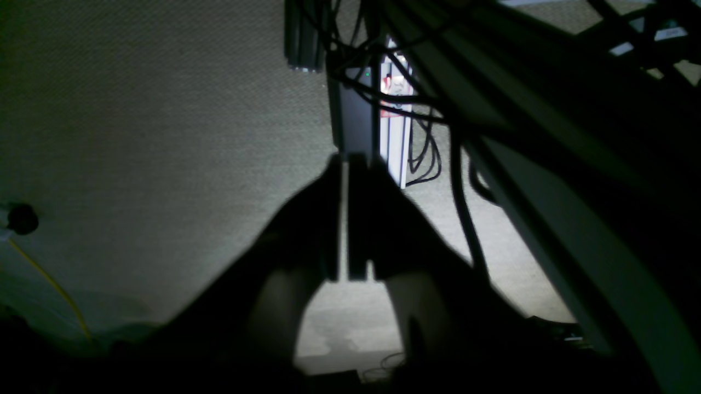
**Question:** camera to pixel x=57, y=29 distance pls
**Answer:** 55.6 centimeters

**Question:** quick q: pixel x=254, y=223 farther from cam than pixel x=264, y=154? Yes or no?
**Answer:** yes

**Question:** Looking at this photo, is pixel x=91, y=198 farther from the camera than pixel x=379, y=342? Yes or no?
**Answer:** no

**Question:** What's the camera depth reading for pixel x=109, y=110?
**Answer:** 66.2 centimeters

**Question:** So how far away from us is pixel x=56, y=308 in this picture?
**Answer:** 116.9 centimeters

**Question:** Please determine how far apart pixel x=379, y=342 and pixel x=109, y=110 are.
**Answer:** 134.3 centimeters

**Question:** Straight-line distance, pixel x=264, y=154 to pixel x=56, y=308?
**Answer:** 119.4 centimeters

